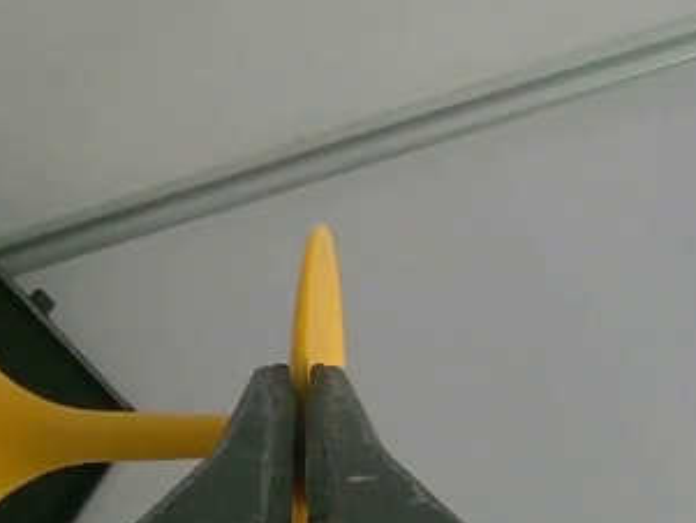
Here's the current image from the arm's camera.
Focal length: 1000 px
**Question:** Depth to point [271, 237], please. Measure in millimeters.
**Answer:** 782 mm

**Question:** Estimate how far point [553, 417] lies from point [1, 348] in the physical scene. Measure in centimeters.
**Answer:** 39.2 cm

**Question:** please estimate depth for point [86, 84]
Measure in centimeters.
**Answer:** 52.9 cm

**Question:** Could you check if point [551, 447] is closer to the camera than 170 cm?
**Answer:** Yep

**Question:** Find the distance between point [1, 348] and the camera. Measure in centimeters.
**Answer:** 62.1 cm

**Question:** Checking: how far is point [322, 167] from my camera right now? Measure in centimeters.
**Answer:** 77.0 cm

